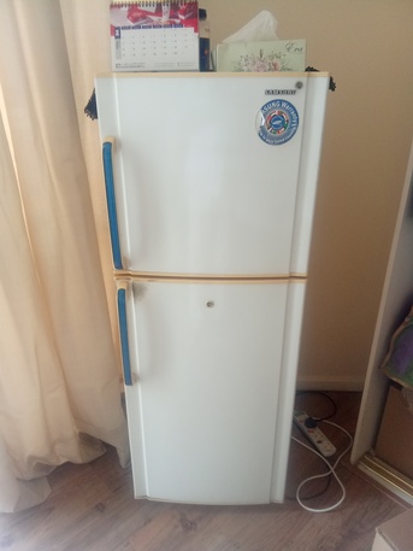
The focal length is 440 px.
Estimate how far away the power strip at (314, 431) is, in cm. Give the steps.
Edges: (297, 410), (331, 456)
Physical span ≈ 27.2 cm
Span in the image = √((331 − 297)² + (456 − 410)²) = 57 px
Distance from the camera = focal length × physical span / span in the image = 440 × 27.2 / 57 = 210.0 cm
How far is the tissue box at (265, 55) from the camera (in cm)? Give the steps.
Edges: (215, 57), (305, 55)
Physical span ≈ 24.0 cm
Span in the image = √((305 − 215)² + (57 − 55)²) = 90 px
Distance from the camera = focal length × physical span / span in the image = 440 × 24.0 / 90 = 117.3 cm
